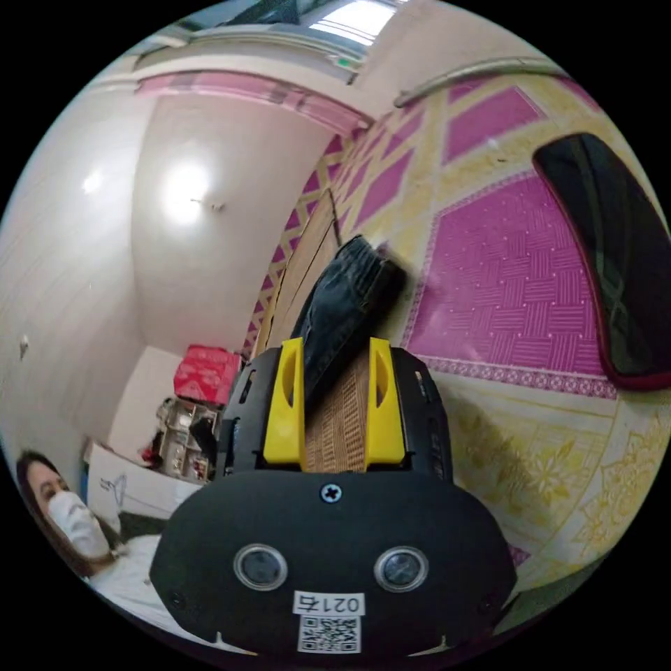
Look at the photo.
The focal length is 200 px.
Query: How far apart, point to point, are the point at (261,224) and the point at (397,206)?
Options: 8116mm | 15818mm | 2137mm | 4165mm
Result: 2137mm
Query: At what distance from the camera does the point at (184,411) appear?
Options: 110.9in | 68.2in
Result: 110.9in
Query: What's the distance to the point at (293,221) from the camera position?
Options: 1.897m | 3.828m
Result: 1.897m
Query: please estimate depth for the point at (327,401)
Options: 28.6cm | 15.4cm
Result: 28.6cm
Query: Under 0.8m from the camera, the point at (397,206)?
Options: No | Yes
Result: Yes
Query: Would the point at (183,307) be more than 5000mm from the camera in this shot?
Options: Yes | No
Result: No
